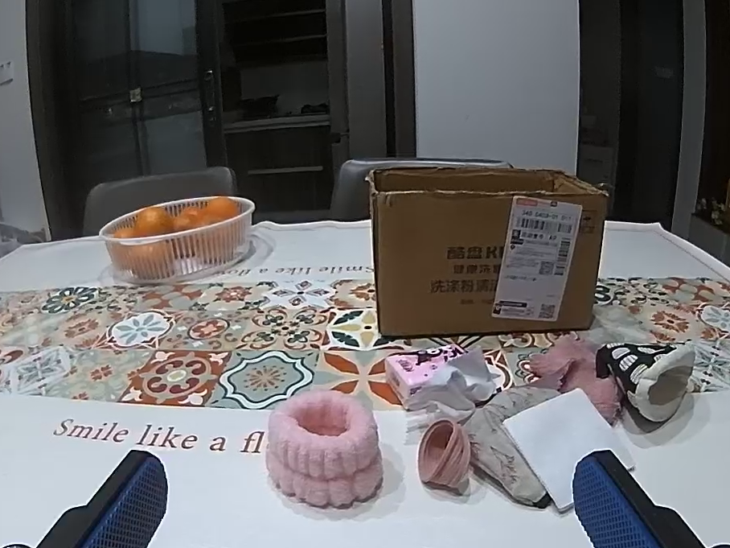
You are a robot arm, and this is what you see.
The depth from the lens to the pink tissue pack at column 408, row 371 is 39.4 cm.
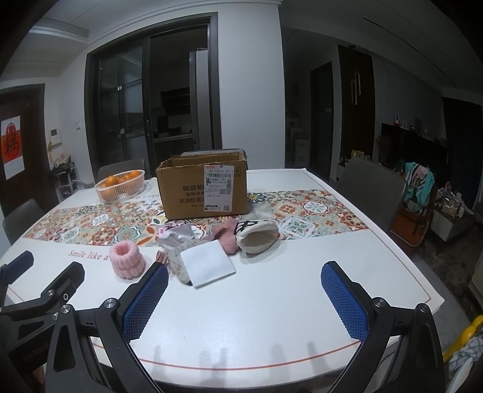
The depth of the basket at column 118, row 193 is 62.2 cm.
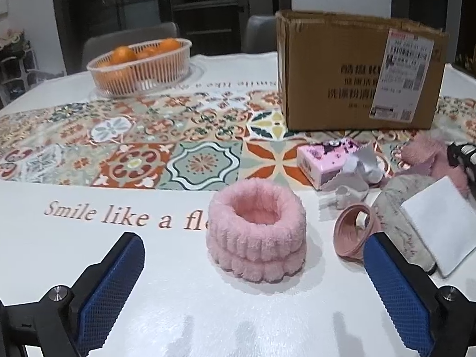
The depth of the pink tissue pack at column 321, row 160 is 27.5 cm.
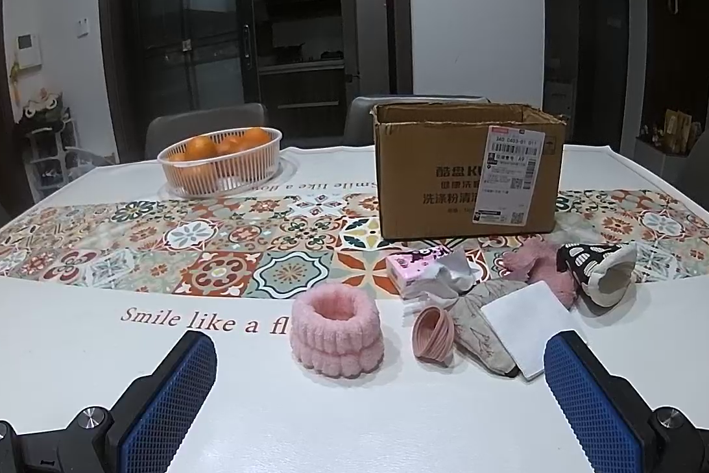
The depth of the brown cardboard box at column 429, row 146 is 44.5 cm.
